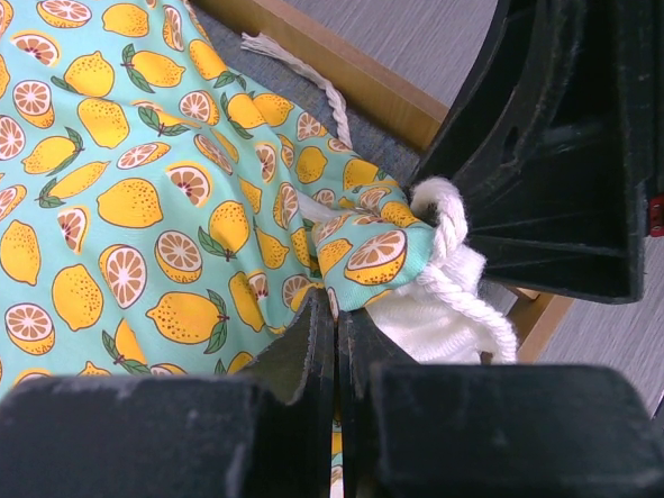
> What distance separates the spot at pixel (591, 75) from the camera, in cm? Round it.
about 8 centimetres
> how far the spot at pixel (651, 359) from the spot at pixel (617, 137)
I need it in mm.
about 279 millimetres
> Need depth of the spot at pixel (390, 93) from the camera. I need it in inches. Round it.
about 9 inches
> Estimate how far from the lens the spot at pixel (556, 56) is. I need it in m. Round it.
about 0.08 metres
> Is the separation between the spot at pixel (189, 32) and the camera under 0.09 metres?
nope
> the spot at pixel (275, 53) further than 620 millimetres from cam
nope
